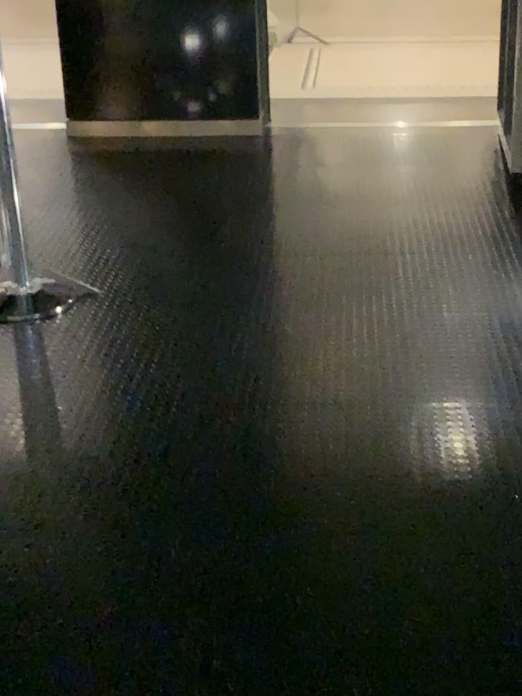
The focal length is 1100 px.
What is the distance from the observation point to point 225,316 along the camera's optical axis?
3.79 metres

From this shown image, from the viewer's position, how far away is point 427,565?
2.47 metres

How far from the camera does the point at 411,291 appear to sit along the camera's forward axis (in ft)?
12.9

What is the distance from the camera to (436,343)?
11.5ft

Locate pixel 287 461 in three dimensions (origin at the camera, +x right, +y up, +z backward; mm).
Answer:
(69, -293, -2871)

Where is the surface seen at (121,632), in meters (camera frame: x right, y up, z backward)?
(-0.28, -0.58, -2.32)

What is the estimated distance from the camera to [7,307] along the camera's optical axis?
386cm

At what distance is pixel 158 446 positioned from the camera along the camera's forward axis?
9.82ft

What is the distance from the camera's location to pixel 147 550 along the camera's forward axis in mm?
2579

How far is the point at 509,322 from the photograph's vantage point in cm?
362

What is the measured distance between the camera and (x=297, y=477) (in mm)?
2802

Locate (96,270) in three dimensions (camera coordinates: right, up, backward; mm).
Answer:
(-627, 296, -4238)
